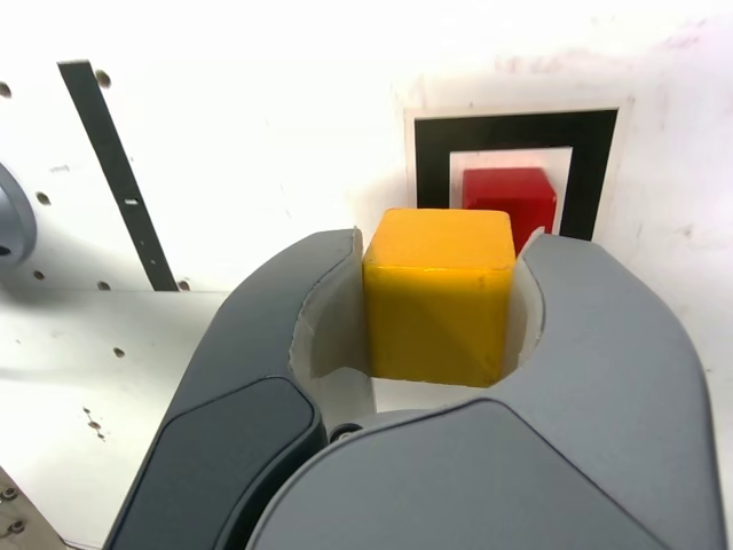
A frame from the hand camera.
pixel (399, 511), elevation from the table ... 20.8 centimeters
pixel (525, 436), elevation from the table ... 19.7 centimeters
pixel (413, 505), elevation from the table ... 20.7 centimeters
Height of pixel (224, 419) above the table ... 19.4 centimeters
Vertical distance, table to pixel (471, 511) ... 20.7 centimeters
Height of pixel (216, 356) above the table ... 18.1 centimeters
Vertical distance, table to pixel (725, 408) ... 0.0 centimeters
